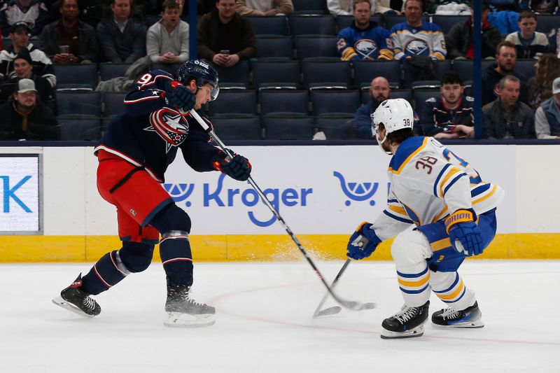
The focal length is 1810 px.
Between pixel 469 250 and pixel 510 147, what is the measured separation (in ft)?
19.4

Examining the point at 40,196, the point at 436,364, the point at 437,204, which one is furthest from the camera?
the point at 40,196

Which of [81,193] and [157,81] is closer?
[157,81]

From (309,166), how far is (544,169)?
1.59 m

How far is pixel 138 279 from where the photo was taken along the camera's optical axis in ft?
33.8

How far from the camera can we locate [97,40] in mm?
12719

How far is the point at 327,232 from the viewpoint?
39.7 ft

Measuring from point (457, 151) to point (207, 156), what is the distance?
4.51 meters

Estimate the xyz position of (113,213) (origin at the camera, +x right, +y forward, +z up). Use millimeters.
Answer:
(-1098, 11898, -175)

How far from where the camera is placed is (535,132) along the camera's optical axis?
1232 cm

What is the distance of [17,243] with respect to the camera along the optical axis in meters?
11.8

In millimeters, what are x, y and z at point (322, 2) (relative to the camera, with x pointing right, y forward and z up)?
(331, 14141, 1440)

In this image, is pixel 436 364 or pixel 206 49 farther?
pixel 206 49

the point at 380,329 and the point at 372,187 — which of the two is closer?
the point at 380,329

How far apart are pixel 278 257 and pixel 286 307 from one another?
3.61m

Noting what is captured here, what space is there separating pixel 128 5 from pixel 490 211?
20.4ft

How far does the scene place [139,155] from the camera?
757cm

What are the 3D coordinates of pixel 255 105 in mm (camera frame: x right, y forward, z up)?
(-163, 12180, 547)

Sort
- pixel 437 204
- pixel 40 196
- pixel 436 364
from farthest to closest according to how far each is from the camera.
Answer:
pixel 40 196 → pixel 437 204 → pixel 436 364

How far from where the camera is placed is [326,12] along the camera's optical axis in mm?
14000

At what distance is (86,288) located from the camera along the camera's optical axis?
25.7 feet

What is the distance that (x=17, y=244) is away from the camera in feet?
38.6

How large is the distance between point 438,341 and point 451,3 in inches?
318
